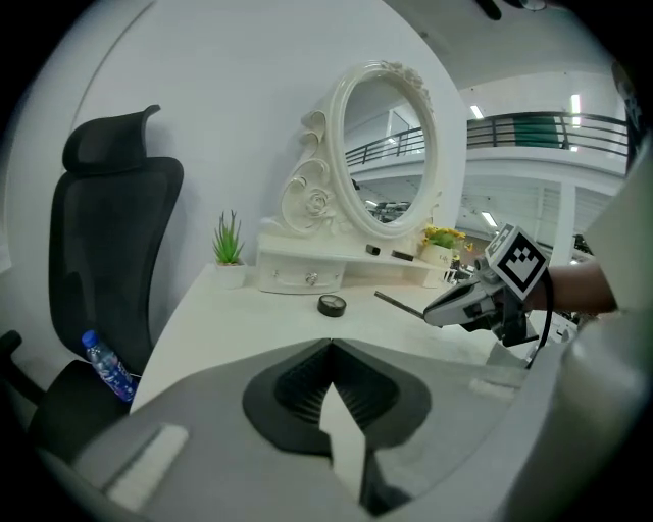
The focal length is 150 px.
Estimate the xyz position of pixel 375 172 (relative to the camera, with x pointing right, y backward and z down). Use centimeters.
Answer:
(126.8, -369.9, -238.7)

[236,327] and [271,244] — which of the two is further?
[271,244]

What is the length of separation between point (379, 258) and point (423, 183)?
478 mm

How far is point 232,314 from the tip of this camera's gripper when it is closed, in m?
0.164

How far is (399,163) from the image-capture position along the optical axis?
10.214 feet

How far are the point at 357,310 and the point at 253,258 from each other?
0.310 meters

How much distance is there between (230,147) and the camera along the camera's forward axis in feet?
1.012

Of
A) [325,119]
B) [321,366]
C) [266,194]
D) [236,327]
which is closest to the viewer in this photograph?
[321,366]

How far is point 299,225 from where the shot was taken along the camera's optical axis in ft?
1.202

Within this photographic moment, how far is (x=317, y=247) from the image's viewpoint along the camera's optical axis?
32.0 centimetres

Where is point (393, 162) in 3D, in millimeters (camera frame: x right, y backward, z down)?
(1609, -3281, -2471)

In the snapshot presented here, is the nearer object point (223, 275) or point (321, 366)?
point (321, 366)

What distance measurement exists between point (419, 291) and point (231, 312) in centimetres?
52.6

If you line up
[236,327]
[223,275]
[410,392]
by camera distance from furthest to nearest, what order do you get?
[223,275]
[236,327]
[410,392]

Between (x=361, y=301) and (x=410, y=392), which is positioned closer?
(x=410, y=392)

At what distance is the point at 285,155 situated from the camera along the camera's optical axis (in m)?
0.367

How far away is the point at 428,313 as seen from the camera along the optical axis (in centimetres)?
20.4

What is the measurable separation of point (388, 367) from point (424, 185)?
0.731m

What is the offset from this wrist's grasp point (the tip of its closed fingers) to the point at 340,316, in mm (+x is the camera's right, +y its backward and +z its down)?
(11, -138, 39)

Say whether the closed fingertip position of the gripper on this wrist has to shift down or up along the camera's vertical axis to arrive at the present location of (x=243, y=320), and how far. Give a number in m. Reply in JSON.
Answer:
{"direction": "down", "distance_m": 0.026}

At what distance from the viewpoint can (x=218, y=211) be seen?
345mm

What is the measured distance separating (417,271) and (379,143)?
4930 millimetres

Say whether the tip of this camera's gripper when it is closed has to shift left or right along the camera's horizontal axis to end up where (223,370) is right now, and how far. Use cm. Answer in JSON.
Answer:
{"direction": "left", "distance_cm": 5.9}

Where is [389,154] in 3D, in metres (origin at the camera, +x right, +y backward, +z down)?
(1.667, -3.576, -2.957)

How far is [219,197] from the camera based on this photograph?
1.106 feet

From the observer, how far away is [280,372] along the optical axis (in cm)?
6.0

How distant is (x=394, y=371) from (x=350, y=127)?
6.294 m
